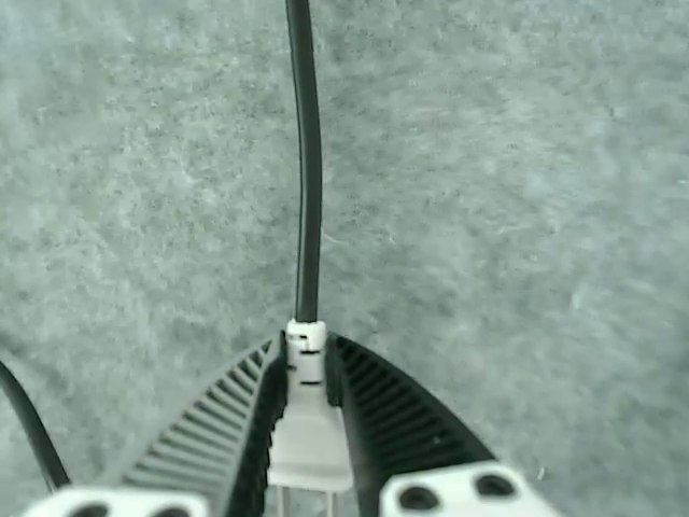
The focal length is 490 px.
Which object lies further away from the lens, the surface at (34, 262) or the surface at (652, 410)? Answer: The surface at (652, 410)
